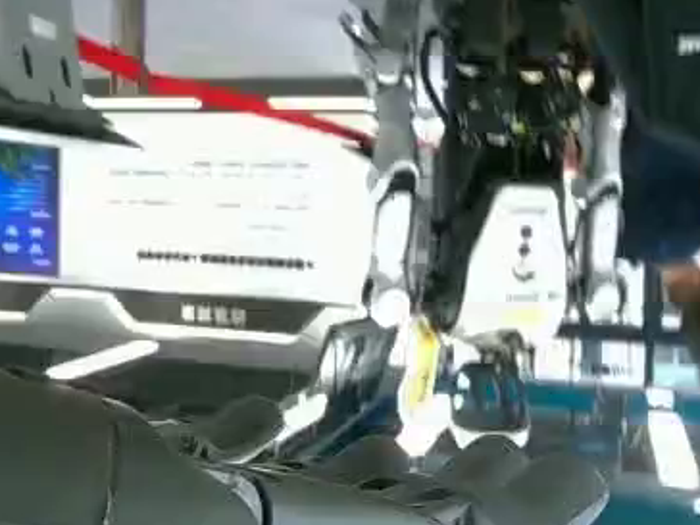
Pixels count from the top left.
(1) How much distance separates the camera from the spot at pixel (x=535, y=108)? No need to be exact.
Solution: 2.0 meters
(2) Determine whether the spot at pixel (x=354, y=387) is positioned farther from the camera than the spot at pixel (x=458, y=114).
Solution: yes
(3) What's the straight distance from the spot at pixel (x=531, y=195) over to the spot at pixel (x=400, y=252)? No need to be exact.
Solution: 0.3 meters
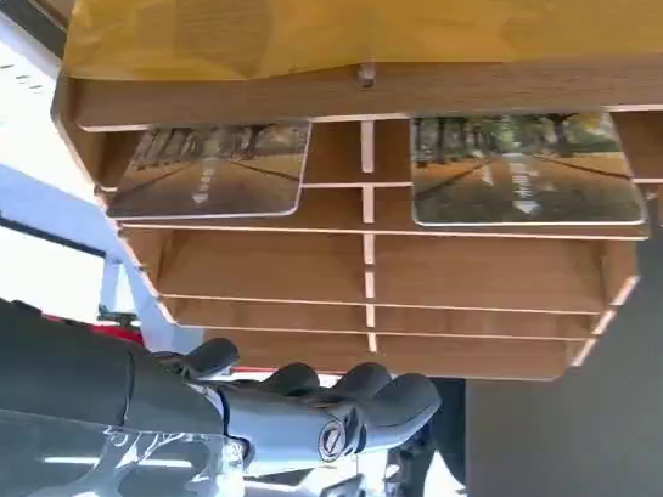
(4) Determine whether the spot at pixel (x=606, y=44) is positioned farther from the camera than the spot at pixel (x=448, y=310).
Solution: no
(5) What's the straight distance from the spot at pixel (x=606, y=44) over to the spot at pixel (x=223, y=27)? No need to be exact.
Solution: 0.1 meters
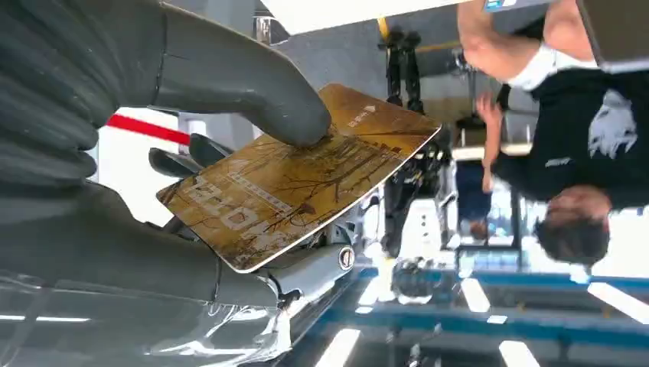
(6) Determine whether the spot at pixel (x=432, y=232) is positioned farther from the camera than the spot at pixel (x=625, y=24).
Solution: yes
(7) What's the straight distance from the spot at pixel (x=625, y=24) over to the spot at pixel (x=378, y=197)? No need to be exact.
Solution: 1.8 meters
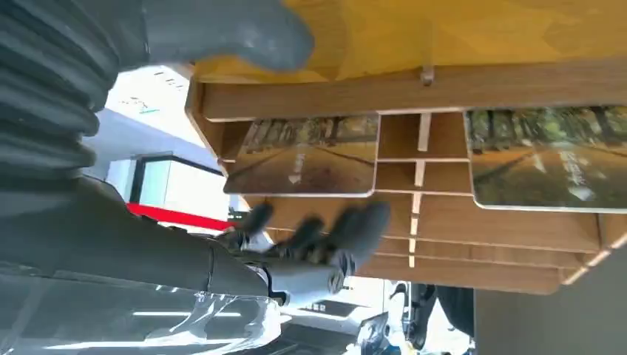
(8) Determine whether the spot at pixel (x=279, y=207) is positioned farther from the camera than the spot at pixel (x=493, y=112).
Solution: yes
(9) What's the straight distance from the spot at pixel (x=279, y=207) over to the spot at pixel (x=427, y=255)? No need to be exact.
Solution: 0.1 meters
